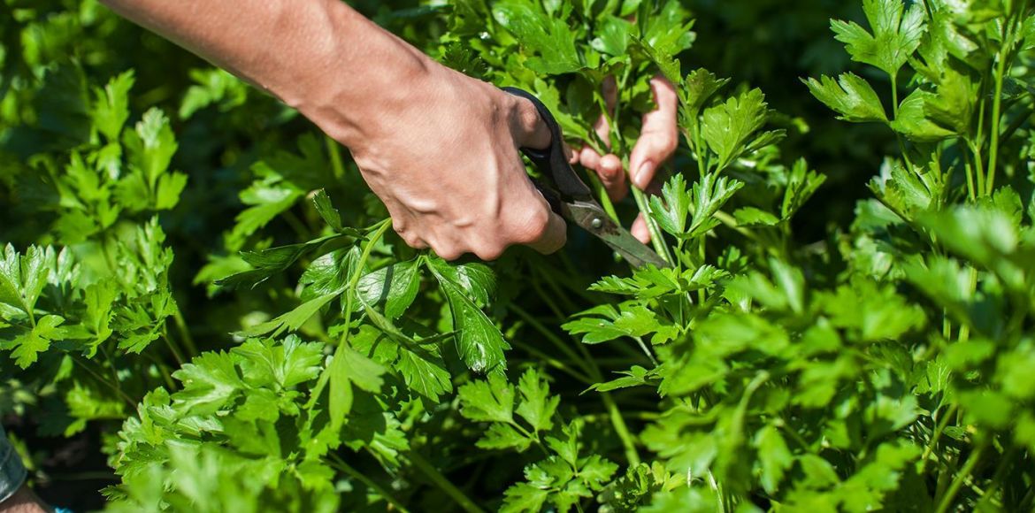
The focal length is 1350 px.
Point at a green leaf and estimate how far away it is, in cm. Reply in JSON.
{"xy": [472, 322], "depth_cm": 67.7}
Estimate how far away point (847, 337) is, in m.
0.538
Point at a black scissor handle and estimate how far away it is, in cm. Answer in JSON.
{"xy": [553, 159], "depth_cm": 69.7}
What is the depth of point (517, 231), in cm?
65.3
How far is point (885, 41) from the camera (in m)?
0.676
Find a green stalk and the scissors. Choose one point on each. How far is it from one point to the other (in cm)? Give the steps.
Green stalk: pixel (348, 309), depth ≈ 65.7 cm
Scissors: pixel (579, 195), depth ≈ 70.5 cm
Gap in the image plane ≈ 12.8 cm
Depth gap = 70.5 − 65.7 = 4.8 cm
Distance = √(gap in the image plane² + depth gap²) = √(12.8² + 4.8²) = 13.7 cm
